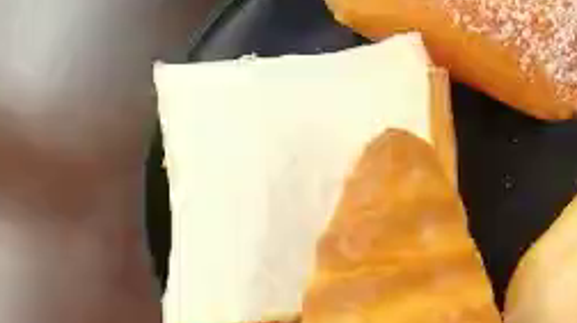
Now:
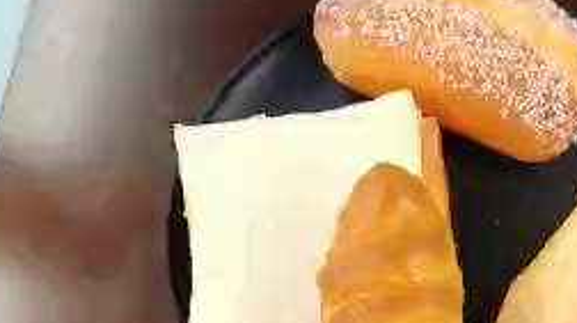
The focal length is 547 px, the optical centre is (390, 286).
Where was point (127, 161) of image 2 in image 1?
[102, 100]
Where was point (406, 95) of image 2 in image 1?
[414, 38]
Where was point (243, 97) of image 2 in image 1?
[234, 33]
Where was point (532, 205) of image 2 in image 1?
[549, 166]
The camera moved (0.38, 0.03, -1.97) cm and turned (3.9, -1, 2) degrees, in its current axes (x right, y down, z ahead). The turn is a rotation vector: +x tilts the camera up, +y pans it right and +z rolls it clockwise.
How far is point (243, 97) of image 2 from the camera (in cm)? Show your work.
Same point in image 1: (234, 33)
Lens distortion: small
With the camera's turn undone = (234, 33) rotated by (-3.9, 1, -2) degrees = (241, 83)
Disparity in y = 83 - 97 = -14 px
Pixels from centre = 83 - 286 = -203 px
Depth = (focal length * move down - pixels from centre * move ahead) / disparity = (547 * 0.03 - (-203) * (-1.97)) / (-14) = (16.41 - 399.91) / (-14) = -383.5 / (-14) = 27.4 cm
